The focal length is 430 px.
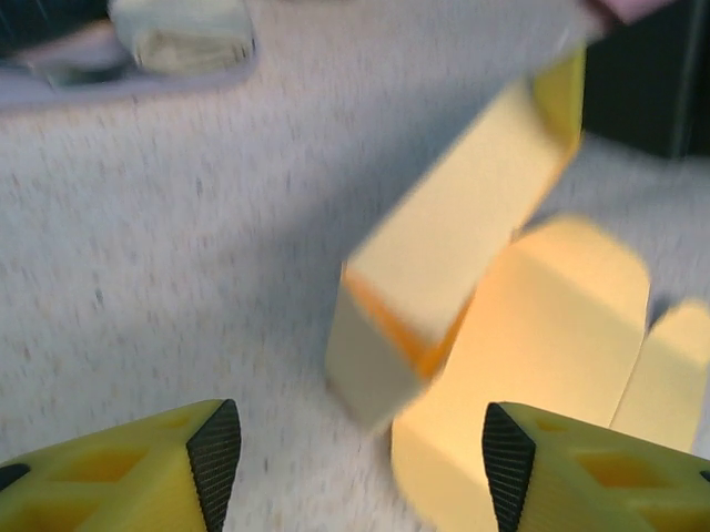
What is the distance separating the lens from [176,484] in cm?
6.3

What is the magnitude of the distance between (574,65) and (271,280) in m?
0.177

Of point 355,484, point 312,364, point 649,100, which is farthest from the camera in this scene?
point 312,364

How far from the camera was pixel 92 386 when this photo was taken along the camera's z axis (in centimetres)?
20.8

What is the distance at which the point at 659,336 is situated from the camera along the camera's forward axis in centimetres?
26.4

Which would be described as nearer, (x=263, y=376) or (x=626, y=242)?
(x=263, y=376)

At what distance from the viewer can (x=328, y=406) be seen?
22.0 cm

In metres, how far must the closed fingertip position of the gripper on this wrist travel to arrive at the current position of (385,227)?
0.075

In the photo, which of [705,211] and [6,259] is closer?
[6,259]

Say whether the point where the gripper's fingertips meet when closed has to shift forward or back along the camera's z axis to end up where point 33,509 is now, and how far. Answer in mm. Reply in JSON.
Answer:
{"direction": "back", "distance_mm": 37}

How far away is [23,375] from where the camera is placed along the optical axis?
0.674 feet

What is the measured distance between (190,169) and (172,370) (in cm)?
12.7

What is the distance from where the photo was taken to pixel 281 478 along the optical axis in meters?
0.202

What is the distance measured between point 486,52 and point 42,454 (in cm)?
40.1

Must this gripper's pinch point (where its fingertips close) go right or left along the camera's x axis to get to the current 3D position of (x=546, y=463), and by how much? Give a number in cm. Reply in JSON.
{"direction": "right", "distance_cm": 2.8}

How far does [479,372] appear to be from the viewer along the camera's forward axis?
0.237m

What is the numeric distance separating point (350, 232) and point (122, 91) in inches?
6.91

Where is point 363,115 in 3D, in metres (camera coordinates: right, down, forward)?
(0.006, -0.109, 0.313)

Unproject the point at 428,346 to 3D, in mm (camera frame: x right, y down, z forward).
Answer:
(23, 25, 133)

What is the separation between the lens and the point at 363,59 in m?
0.339

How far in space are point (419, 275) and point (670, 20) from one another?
4.57 inches

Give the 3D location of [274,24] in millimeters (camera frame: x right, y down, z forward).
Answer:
(-64, -192, 342)

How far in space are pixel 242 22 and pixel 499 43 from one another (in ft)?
0.722

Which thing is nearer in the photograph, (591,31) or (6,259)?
(6,259)

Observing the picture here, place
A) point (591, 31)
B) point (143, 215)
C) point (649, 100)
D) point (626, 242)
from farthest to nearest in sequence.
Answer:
1. point (591, 31)
2. point (626, 242)
3. point (143, 215)
4. point (649, 100)

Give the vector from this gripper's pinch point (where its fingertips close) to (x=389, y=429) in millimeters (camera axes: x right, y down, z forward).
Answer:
(17, 49, 126)

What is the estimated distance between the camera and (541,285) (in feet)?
0.879
